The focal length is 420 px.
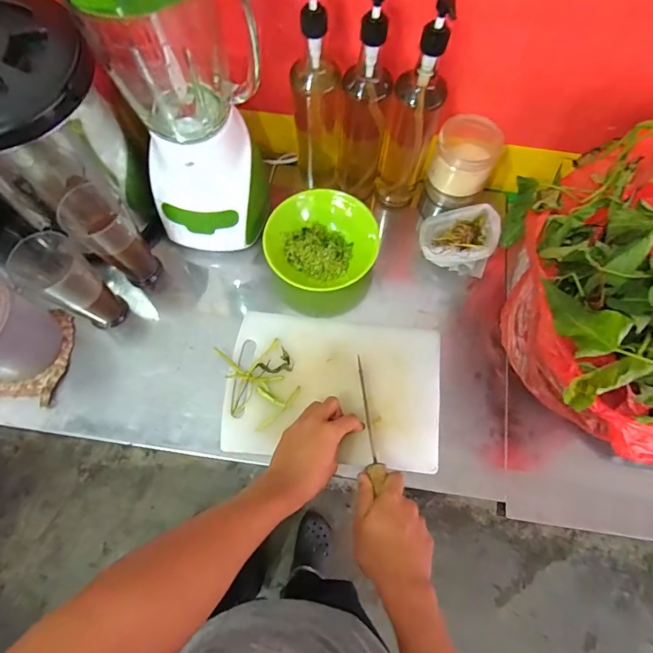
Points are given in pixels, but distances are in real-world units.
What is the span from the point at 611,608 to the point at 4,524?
1.75 m

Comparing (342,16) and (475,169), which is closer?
(342,16)

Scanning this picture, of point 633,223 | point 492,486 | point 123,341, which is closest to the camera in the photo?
point 633,223

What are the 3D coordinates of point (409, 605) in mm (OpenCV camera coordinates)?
(84, 280, 422)

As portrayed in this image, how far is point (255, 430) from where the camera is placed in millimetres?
587

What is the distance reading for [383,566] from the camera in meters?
0.45

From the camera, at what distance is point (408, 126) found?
0.56 m

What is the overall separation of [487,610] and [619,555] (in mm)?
407

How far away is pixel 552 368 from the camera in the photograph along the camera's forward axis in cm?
40.6

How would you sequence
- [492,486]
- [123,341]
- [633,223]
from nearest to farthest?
[633,223] < [492,486] < [123,341]

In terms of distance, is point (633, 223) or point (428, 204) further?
point (428, 204)

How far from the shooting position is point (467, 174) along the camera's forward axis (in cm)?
61.0

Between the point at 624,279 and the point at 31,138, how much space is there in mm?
622

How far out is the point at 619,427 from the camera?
396 millimetres

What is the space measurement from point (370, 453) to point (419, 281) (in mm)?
295

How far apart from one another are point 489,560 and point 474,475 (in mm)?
814

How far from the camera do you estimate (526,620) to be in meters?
1.17

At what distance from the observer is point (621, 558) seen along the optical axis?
3.901 feet

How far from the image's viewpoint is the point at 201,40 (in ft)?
1.50

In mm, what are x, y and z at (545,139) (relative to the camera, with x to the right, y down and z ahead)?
(317, -270, 608)

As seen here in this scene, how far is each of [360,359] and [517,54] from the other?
446 mm

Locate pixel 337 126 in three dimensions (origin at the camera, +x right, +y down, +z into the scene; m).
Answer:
(0.016, -0.283, 0.594)

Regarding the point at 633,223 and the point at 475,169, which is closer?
the point at 633,223
